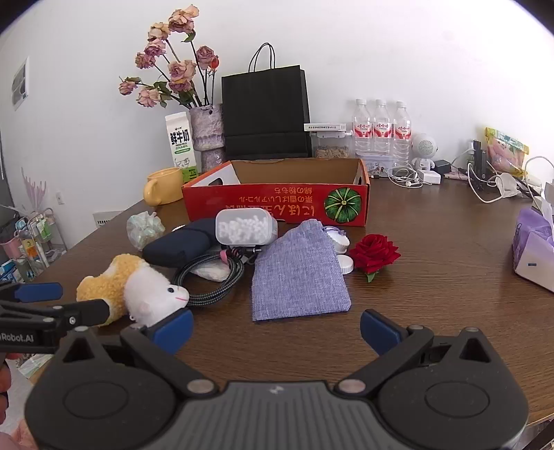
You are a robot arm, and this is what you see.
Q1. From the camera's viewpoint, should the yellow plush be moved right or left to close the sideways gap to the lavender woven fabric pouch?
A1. right

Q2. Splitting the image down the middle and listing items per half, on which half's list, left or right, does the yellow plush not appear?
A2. right

